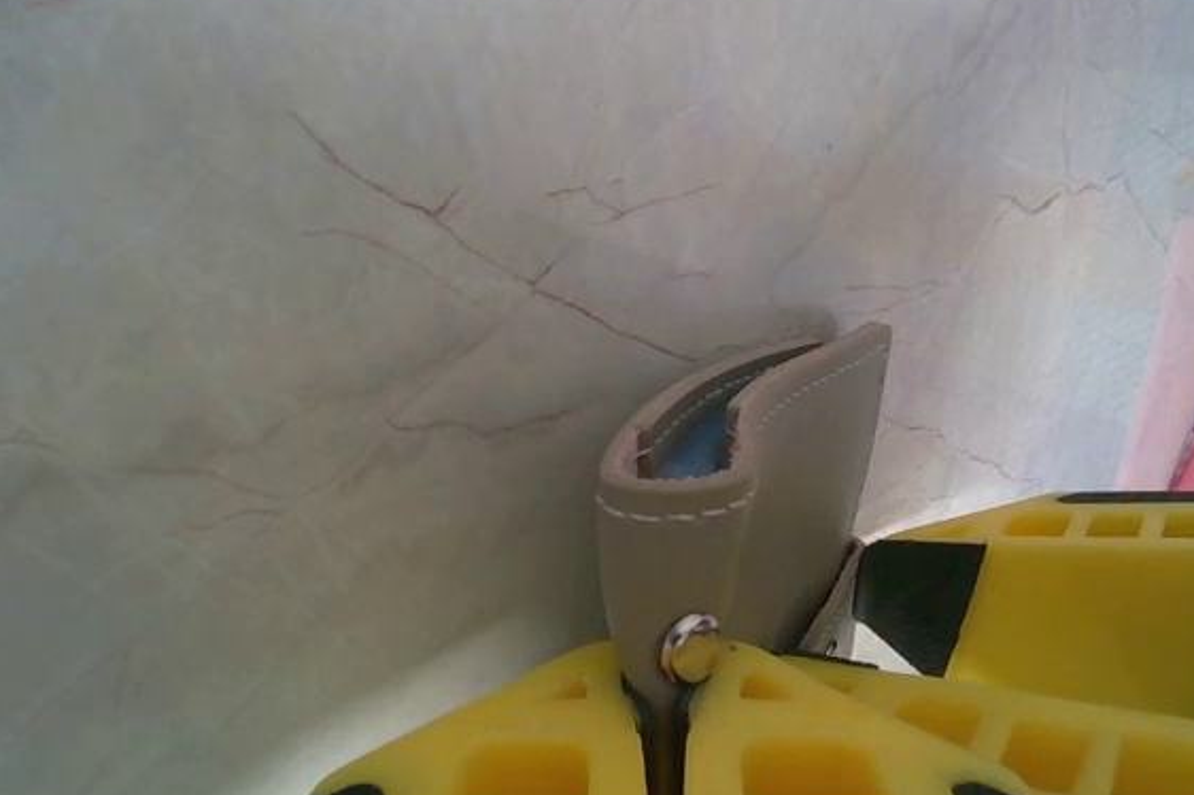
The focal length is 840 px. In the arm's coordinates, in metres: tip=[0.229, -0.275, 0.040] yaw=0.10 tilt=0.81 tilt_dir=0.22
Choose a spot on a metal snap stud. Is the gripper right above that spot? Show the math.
Metal snap stud: pixel (689, 645)
Where the gripper would land: (533, 606)
Offset right in the image ≈ -0.006 m (measured in the arm's xy plane; from this camera angle, the point appears right of the landing spot)
Offset up in the image ≈ 0.016 m (measured in the arm's xy plane; from this camera angle, the point appears below the landing spot)
Image right, in the arm's axes = (cos(yaw), sin(yaw)) = (cos(0.10), sin(0.10)) = (0.995, 0.100)
Image up, in the arm's axes = (-sin(yaw), cos(yaw)) = (-0.100, 0.995)
Move = offset right · image right + offset up · image up = -0.006 · (0.995, 0.100) + 0.016 · (-0.100, 0.995) = (-0.008, 0.015) m
New position = tip + move = (0.229, -0.275) + (-0.008, 0.015) = (0.221, -0.260) m
Length of the move = √((-0.008)² + 0.015²) = 0.017 m
Lined up (within 0.02 m)? 0.017 < 0.02, so yes
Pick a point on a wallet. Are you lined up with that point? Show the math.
Wallet: pixel (740, 494)
Where the gripper would land: (533, 606)
Offset right in the image ≈ 0.000 m
Offset up in the image ≈ 0.029 m
Image right, in the arm's axes = (cos(yaw), sin(yaw)) = (cos(0.10), sin(0.10)) = (0.995, 0.100)
Image up, in the arm's axes = (-sin(yaw), cos(yaw)) = (-0.100, 0.995)
Move = offset right · image right + offset up · image up = 0.000 · (0.995, 0.100) + 0.029 · (-0.100, 0.995) = (-0.003, 0.029) m
New position = tip + move = (0.229, -0.275) + (-0.003, 0.029) = (0.226, -0.246) m
Length of the move = √((-0.003)² + 0.029²) = 0.029 m
Lined up (within 0.02 m)? 0.029 ≥ 0.02, so no
